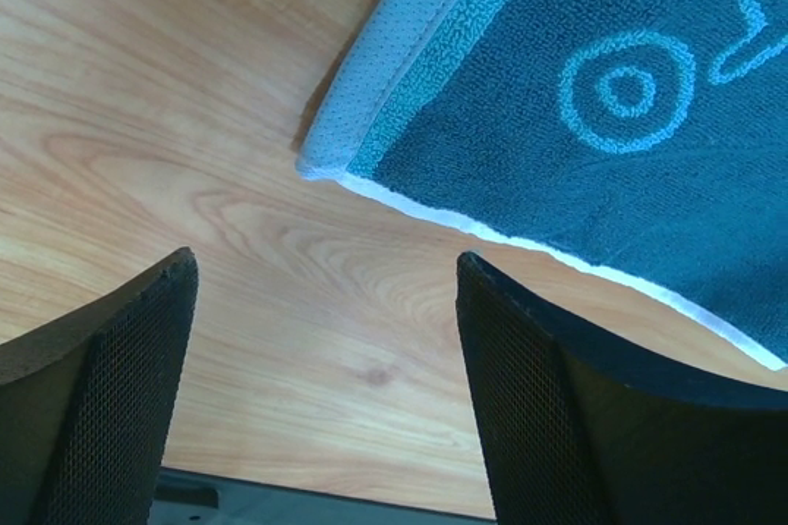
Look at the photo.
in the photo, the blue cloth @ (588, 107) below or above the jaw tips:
above
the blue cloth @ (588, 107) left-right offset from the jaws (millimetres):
right 75
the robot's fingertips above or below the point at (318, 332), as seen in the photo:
above
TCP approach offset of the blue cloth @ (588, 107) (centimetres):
4.2
